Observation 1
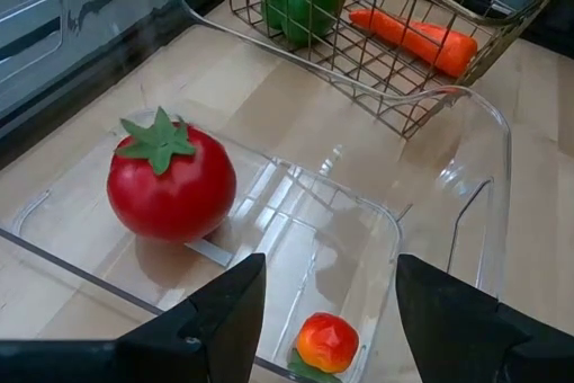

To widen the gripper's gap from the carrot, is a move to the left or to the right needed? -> Left
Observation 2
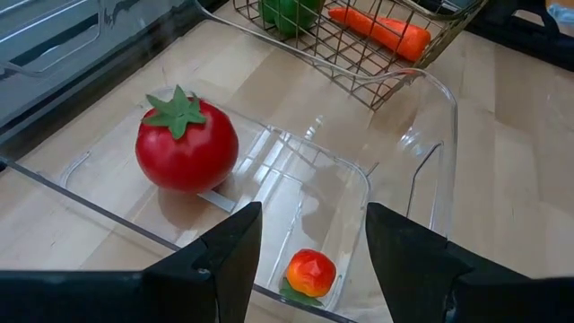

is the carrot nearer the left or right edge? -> Right
